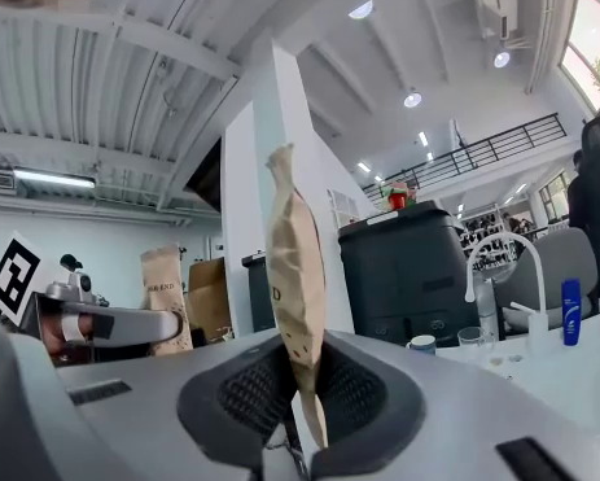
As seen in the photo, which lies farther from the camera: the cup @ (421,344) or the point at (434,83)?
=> The point at (434,83)
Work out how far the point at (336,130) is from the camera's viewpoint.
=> About 19 feet
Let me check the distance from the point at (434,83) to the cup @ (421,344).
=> About 22 feet
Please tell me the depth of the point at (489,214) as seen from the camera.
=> About 14 feet
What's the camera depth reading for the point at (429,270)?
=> About 2 feet
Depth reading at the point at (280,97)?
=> About 3 feet
